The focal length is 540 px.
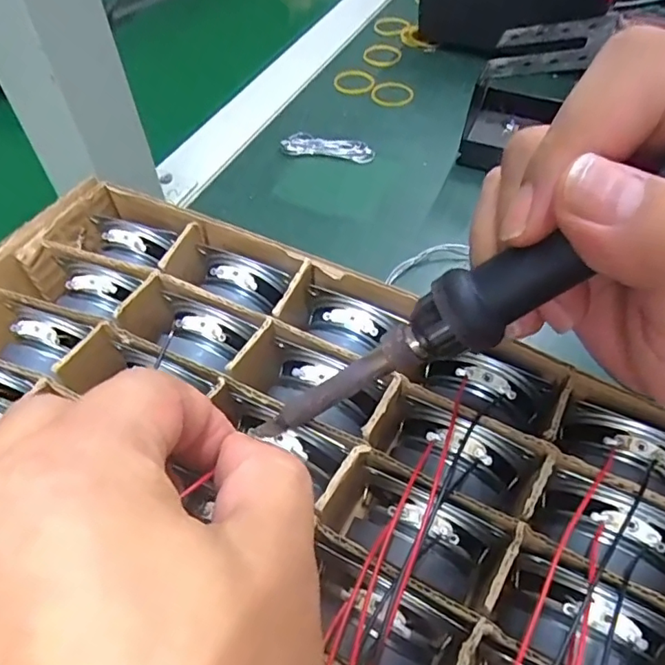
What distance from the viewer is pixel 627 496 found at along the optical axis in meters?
0.166

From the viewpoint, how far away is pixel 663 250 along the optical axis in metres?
0.110

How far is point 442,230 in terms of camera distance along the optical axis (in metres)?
0.356

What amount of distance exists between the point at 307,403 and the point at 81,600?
0.306 feet

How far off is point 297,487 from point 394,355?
4.5 cm

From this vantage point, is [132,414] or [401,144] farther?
[401,144]

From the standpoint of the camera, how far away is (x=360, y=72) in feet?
1.400

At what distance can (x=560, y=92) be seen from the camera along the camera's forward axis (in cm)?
35.8

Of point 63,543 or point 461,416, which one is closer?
point 63,543

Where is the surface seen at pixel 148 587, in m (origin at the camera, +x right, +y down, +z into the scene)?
(-0.030, 0.042, 0.089)

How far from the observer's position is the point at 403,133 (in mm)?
378

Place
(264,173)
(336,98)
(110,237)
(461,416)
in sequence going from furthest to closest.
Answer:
(336,98) → (264,173) → (110,237) → (461,416)

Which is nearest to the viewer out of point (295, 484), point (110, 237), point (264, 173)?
point (295, 484)

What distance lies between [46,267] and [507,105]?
1.041 feet

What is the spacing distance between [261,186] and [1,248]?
0.158 meters

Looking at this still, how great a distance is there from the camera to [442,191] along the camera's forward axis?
1.138ft

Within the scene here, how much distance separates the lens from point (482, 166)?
35.1 centimetres

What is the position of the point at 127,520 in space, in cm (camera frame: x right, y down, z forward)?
(-3.6, 3.3, 9.4)

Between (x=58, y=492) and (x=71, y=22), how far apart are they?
0.217 meters

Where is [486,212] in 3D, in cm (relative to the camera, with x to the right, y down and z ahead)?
(4.6, -3.6, 16.2)

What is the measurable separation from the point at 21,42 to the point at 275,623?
0.237 metres

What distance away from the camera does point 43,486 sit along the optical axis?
0.092 m

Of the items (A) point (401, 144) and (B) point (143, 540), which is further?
(A) point (401, 144)
